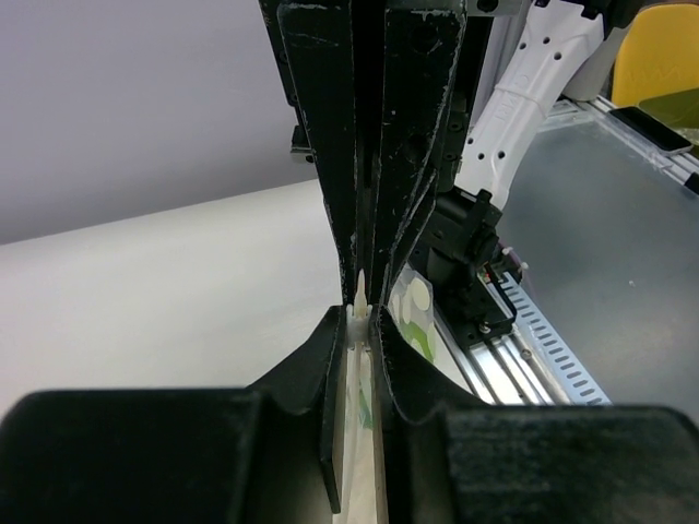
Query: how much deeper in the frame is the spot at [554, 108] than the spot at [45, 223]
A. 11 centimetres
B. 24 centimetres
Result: B. 24 centimetres
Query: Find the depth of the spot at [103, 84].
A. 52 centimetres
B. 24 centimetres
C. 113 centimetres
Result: A. 52 centimetres
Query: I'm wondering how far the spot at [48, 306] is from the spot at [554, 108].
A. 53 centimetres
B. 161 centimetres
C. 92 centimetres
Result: C. 92 centimetres
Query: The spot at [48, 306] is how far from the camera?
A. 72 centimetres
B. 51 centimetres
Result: B. 51 centimetres
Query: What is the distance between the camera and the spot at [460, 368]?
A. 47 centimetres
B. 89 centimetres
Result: A. 47 centimetres
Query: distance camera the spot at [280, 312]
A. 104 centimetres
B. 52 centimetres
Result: B. 52 centimetres
